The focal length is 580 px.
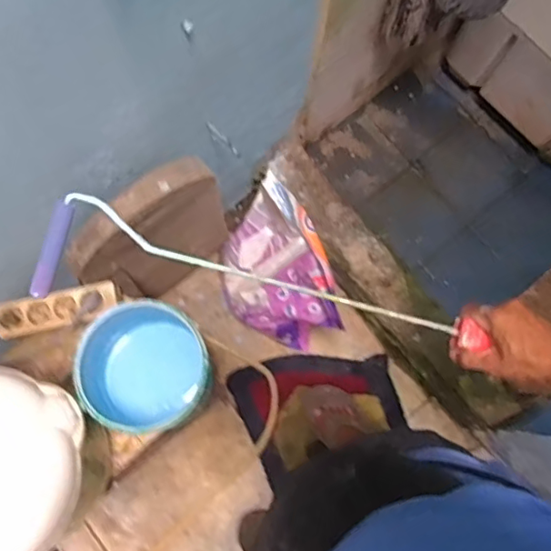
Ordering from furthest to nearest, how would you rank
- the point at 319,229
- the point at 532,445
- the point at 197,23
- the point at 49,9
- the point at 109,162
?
the point at 319,229, the point at 532,445, the point at 109,162, the point at 197,23, the point at 49,9

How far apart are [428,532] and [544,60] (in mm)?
1070

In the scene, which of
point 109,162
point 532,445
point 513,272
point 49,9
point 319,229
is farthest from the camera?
point 513,272

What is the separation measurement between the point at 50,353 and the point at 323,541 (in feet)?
2.18

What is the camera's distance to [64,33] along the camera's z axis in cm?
57.5

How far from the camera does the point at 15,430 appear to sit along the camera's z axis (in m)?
0.74

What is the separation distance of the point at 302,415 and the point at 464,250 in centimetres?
55.1

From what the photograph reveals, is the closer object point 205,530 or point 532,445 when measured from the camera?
point 532,445

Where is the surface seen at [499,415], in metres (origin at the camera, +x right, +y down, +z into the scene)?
(0.462, 0.289, 1.188)

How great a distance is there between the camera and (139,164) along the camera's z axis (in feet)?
2.94

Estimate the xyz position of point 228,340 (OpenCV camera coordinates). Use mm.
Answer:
(-112, 156, 1382)

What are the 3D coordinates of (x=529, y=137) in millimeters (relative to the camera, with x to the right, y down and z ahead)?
(609, -330, 1381)

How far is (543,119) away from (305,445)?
91.1 centimetres

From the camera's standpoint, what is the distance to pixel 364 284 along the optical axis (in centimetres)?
126.6

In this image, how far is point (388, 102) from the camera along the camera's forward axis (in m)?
1.44

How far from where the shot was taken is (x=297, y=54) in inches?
37.92

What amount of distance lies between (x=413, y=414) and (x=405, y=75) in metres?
0.84

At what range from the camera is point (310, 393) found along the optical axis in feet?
4.32

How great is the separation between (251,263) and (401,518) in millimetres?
841

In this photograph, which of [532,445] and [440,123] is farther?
[440,123]

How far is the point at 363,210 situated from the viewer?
141.4 centimetres

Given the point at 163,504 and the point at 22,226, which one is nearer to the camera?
the point at 22,226

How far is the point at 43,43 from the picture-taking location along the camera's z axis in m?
0.56
